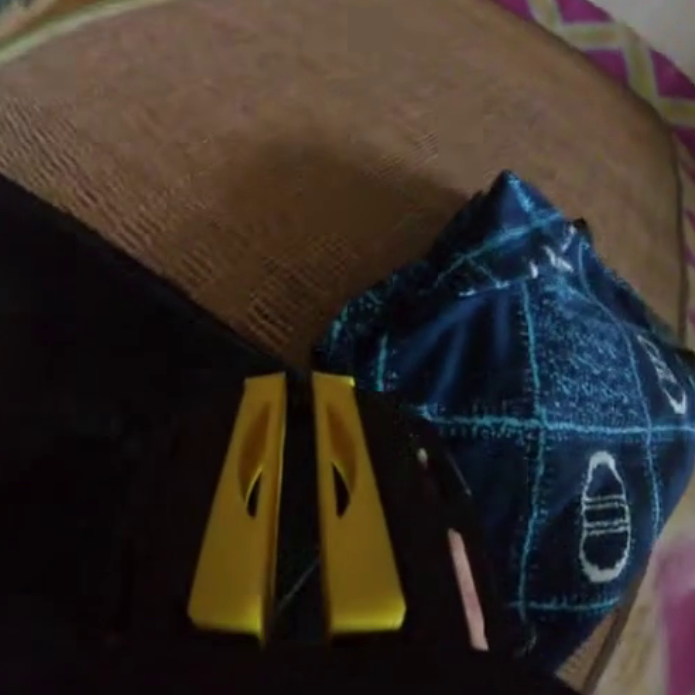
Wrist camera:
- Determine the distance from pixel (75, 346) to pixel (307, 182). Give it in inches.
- 11.5 in
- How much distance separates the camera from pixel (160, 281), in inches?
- 11.6 in
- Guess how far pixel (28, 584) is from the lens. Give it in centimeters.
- 17.1 cm
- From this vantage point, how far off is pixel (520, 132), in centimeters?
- 63.3 cm
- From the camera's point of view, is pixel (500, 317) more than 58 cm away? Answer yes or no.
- no
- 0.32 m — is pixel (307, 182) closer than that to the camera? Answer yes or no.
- no
